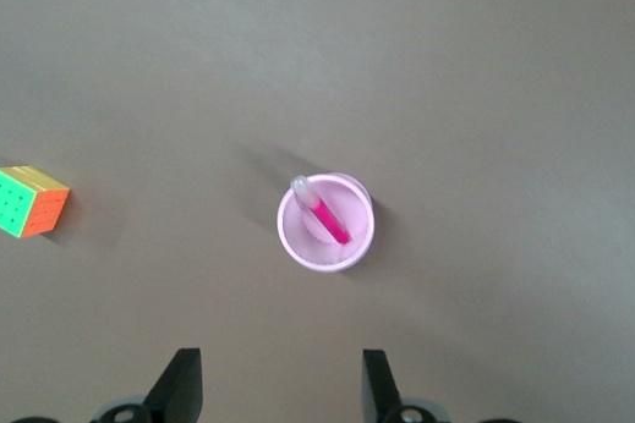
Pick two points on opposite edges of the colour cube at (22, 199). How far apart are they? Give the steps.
Real size ~ 8.1 cm
Opposite edges: (9, 232), (35, 169)
Size in pixels = sqrt((35 - 9)**2 + (232 - 169)**2) = 68 px
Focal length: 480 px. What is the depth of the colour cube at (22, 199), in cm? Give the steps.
Depth = focal length * real size / size in pixels = 480 * 8.1 / 68 = 57.2 cm
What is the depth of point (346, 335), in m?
0.551
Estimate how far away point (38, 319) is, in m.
0.608
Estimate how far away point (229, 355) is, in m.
0.576
